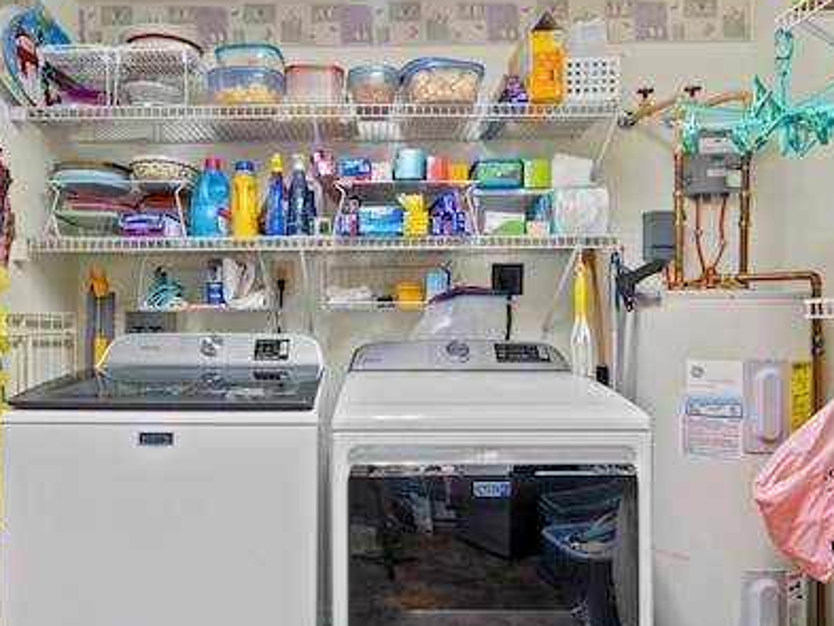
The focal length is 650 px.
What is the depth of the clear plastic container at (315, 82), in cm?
206.8
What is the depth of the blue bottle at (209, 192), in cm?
214.3
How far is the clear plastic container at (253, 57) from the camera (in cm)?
207.6
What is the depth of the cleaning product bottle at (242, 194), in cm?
214.6
